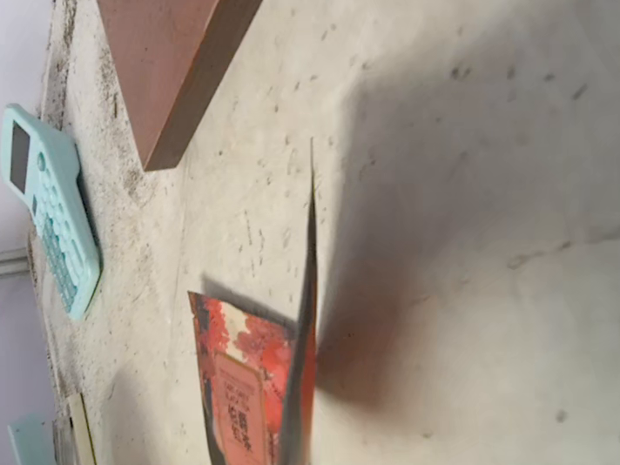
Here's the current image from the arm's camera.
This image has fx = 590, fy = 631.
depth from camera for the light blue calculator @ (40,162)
0.445 metres

